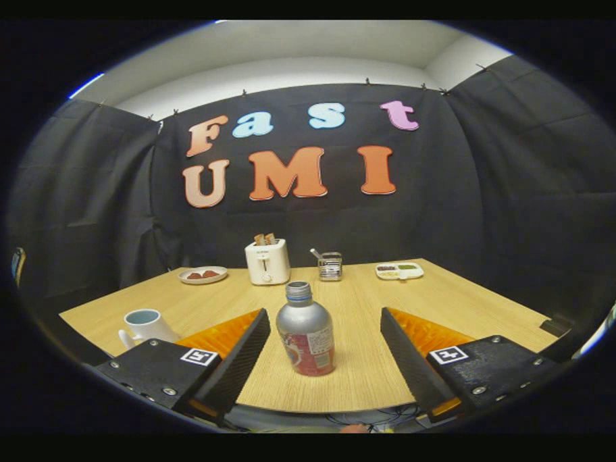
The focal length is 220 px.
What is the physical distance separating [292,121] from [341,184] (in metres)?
0.428

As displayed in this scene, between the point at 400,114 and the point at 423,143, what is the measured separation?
202 mm

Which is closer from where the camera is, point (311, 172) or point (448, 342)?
point (448, 342)

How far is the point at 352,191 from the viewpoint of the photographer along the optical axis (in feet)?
3.023

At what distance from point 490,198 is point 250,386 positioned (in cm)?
117.7

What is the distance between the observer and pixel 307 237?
38.08 inches

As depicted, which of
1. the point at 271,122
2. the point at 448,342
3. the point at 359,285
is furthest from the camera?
the point at 271,122

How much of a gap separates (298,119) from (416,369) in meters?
1.087

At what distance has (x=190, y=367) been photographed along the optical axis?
0.199 ft

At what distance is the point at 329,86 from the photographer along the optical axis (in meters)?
0.869

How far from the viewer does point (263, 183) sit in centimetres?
96.3

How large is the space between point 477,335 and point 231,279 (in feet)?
2.841

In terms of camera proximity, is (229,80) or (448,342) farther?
(229,80)

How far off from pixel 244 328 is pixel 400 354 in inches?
3.70

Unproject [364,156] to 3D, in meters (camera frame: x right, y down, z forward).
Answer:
(0.248, -0.383, 0.896)

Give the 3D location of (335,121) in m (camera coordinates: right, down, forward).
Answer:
(0.121, -0.588, 0.889)

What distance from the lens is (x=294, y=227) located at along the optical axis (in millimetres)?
969

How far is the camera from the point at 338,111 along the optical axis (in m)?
0.880

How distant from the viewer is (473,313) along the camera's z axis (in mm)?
334

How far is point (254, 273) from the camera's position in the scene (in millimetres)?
732

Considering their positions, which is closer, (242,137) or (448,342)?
(448,342)

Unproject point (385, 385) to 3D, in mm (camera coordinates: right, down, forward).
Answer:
(103, 247, 210)

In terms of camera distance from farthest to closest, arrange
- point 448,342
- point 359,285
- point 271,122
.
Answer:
point 271,122 > point 359,285 > point 448,342
